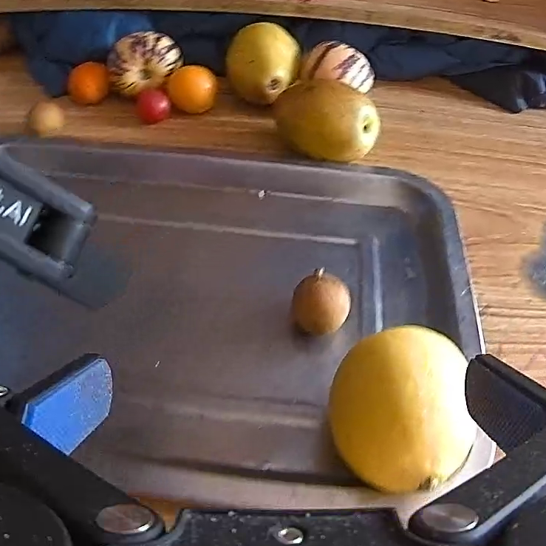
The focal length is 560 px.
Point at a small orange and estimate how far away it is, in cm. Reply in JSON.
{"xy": [189, 85], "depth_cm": 36.4}
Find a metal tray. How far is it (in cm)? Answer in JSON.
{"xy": [217, 412], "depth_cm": 22.1}
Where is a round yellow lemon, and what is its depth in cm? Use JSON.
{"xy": [402, 425], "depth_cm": 17.1}
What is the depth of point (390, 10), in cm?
38.0
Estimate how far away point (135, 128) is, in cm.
36.6
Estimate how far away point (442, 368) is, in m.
0.182
